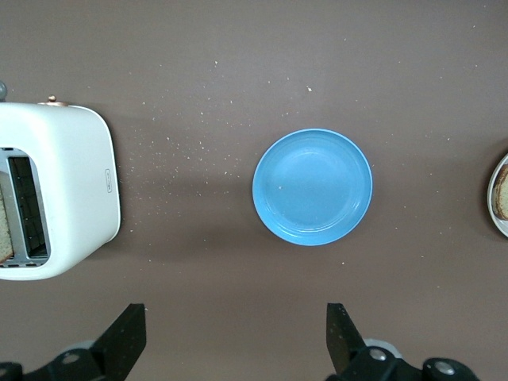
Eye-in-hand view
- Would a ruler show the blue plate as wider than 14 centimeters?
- yep
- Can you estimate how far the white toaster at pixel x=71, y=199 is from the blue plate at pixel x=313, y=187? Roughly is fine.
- About 36 centimeters.
